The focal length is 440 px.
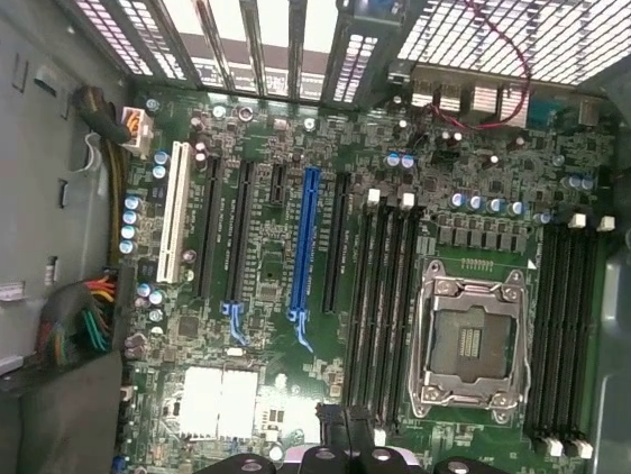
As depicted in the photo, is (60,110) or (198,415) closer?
(60,110)

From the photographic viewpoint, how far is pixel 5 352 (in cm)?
18.4

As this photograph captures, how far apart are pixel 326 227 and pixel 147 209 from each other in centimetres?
11.3

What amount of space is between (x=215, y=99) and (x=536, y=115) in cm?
21.1

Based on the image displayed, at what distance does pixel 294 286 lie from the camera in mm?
280

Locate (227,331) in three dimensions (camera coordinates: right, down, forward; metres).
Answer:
(-0.056, 0.060, 0.279)

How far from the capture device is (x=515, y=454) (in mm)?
287

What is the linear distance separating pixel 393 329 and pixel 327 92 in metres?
0.15

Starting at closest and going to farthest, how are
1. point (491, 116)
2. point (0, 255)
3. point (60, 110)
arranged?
point (0, 255), point (60, 110), point (491, 116)

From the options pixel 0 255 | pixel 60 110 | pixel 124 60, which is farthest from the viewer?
pixel 124 60

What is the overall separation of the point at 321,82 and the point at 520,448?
26.9 centimetres

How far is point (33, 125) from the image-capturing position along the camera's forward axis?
0.628ft

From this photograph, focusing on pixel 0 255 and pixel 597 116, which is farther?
pixel 597 116

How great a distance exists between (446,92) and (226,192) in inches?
6.02

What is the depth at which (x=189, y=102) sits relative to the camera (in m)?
0.29

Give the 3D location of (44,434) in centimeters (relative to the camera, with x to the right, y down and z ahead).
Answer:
(-10.9, 7.9, 17.4)

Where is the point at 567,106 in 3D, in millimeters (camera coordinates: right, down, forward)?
(163, -85, 285)

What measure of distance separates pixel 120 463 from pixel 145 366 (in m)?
0.06

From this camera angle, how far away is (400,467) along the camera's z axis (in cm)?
9.2

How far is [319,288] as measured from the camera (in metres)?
0.28

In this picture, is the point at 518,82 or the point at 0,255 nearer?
the point at 0,255

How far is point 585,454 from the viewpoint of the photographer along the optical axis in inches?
10.72

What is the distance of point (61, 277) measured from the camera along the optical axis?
22.7cm
